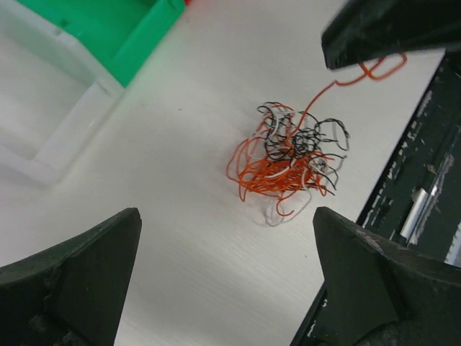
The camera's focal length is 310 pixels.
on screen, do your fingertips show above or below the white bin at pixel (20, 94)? below
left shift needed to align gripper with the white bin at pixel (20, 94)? yep
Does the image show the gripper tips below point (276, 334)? nope
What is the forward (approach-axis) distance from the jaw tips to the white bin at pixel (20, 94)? approximately 19.4 centimeters
